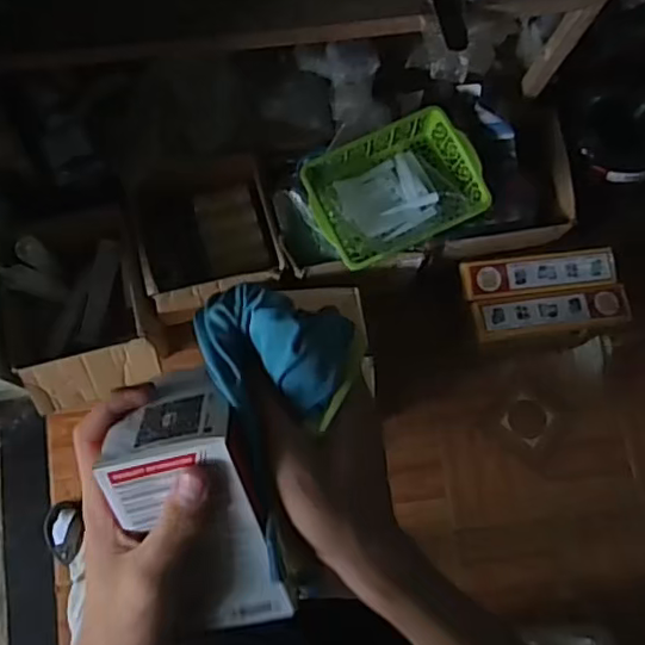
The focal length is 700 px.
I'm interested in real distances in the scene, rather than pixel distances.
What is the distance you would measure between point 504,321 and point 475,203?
0.236 metres

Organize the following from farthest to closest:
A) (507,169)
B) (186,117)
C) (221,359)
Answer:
(507,169) > (186,117) > (221,359)

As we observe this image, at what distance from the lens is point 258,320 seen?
13.86 inches

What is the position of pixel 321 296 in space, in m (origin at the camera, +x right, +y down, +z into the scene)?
(-0.005, -0.048, 1.242)

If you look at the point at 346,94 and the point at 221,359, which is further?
the point at 346,94

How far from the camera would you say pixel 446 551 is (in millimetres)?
1467

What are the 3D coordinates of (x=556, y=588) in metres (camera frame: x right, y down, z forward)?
(0.461, 0.528, 1.442)

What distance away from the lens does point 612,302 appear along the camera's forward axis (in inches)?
54.62

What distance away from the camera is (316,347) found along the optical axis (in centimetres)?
35.2

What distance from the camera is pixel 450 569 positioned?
147.1cm

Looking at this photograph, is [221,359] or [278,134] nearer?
[221,359]

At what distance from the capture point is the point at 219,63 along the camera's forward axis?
119.3 centimetres

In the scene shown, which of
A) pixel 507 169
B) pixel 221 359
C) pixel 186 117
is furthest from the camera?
pixel 507 169

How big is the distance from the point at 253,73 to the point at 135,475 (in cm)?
110.8

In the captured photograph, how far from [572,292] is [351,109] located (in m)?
0.555

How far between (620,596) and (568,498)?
205 mm

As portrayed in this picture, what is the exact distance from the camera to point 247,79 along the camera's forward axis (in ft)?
4.279

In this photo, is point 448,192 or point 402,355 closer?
point 448,192

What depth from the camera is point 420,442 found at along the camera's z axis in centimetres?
145.0

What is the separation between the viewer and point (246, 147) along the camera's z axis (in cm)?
127.9

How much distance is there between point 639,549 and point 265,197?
1.027 m

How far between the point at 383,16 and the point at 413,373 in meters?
0.678

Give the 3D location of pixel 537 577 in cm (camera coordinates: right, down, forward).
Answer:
(42.5, 50.9, 144.6)
